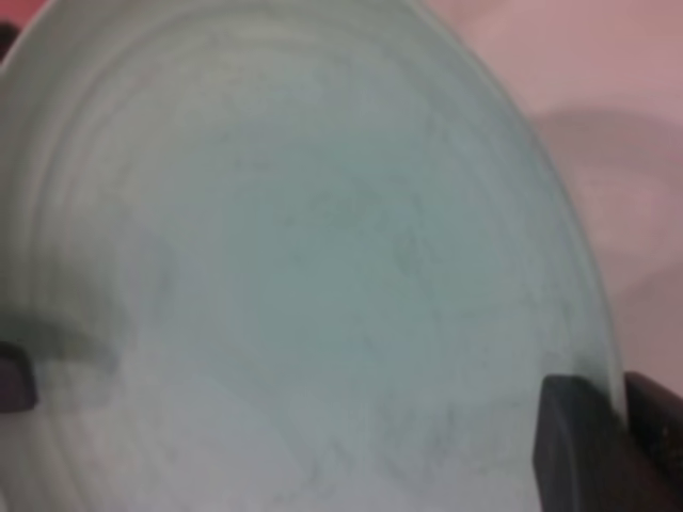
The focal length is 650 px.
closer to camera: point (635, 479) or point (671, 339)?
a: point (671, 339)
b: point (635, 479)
b
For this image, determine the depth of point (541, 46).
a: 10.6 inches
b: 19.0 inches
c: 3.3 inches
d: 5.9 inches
a
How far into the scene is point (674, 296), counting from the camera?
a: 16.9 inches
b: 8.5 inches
b
